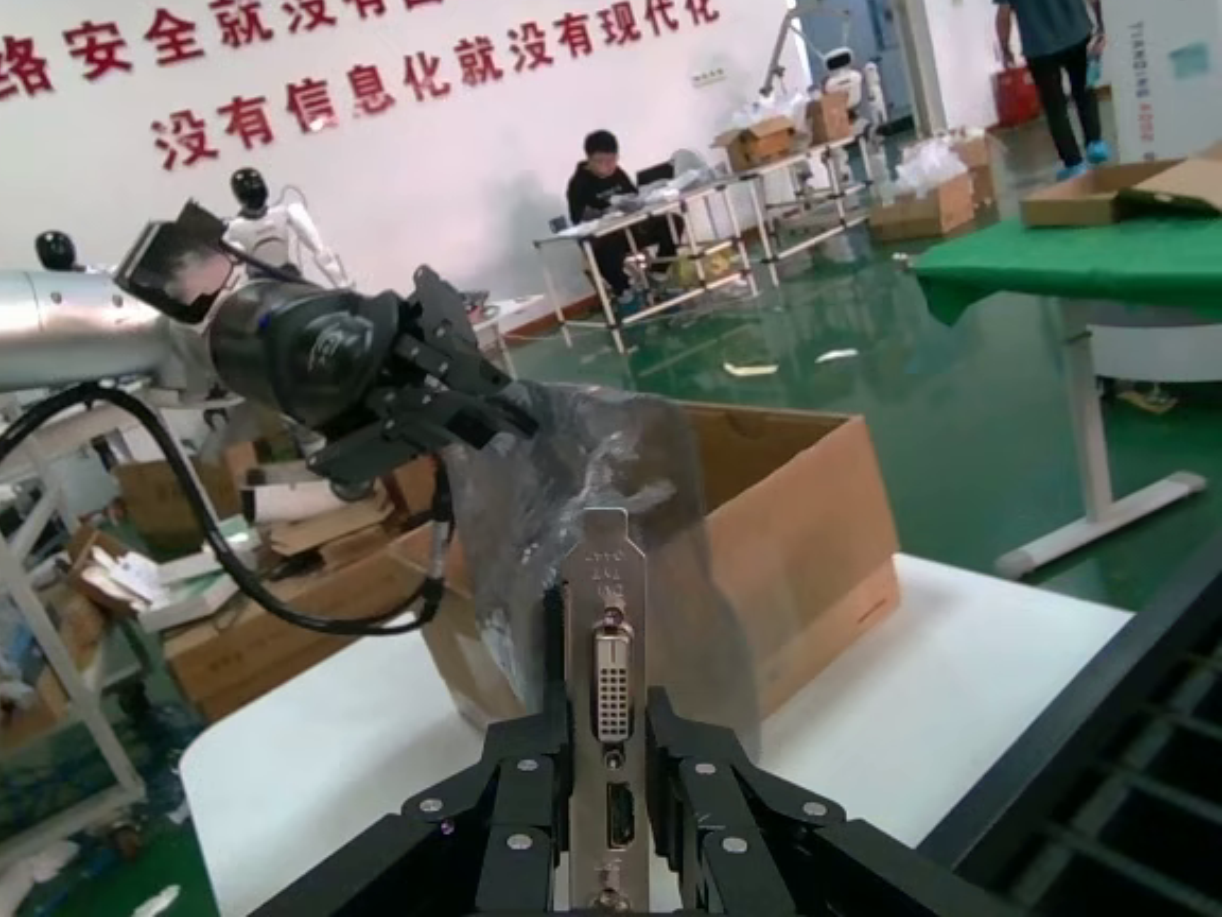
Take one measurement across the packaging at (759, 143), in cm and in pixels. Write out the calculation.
Real size ≈ 38.4 cm
Edges: (726, 153), (791, 134)
Size in the image = sqrt((791 - 726)^2 + (153 - 134)^2) = 68 px
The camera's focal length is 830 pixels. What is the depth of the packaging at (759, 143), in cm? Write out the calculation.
Distance = focal length * real size / size in the image = 830 * 38.4 / 68 = 468.7 cm
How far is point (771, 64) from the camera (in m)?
5.891
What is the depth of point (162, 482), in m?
3.397
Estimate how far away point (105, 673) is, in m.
1.891
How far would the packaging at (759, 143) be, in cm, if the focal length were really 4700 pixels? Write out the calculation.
Distance = focal length * real size / size in the image = 4700 * 38.4 / 68 = 2654.1 cm
